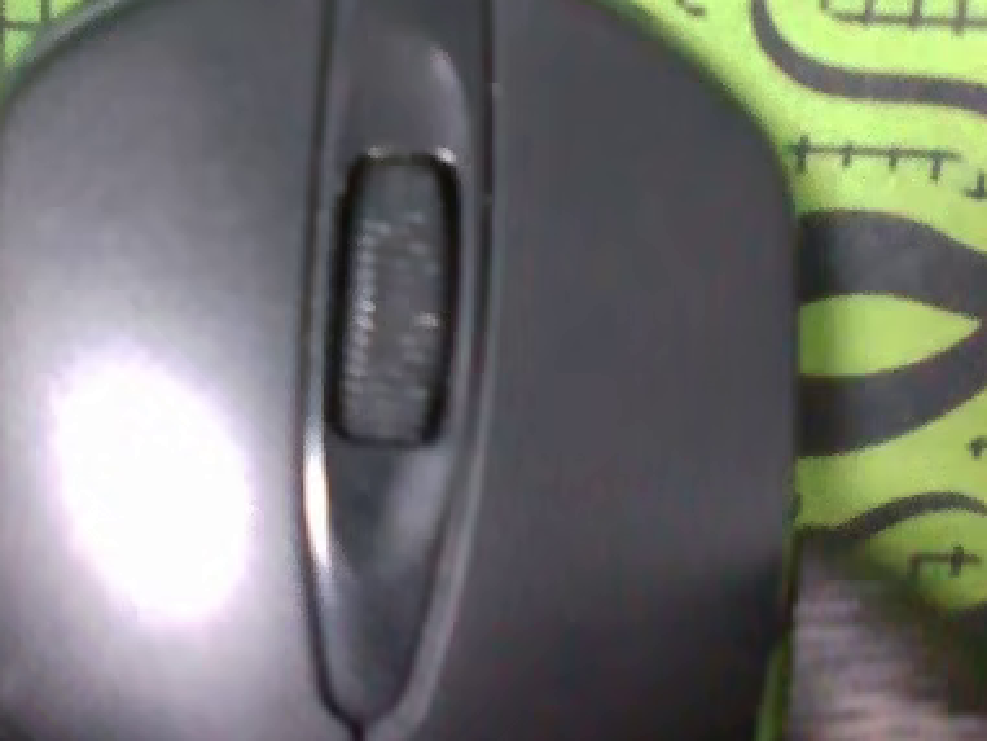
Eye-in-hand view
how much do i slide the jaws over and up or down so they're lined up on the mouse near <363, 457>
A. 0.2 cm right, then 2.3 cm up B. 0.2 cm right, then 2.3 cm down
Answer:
A.
